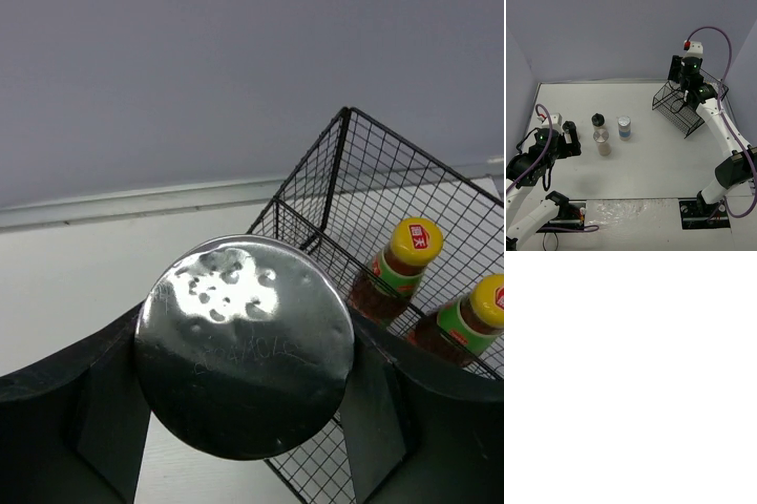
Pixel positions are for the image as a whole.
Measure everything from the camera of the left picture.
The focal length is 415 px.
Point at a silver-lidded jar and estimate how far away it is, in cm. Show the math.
Position in the image: (239, 352)
Edge pixels: (172, 265), (315, 434)
Apparent size = √((315 - 172)² + (434 - 265)²) = 221 px
Actual size ≈ 5.9 cm
Distance = focal length × actual size / apparent size = 415 × 5.9 / 221 = 11.1 cm
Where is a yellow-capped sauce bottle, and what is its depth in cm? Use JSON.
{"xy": [397, 268], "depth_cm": 29.3}
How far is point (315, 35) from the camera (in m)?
0.38
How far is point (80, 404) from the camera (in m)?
0.08
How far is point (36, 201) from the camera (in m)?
0.58
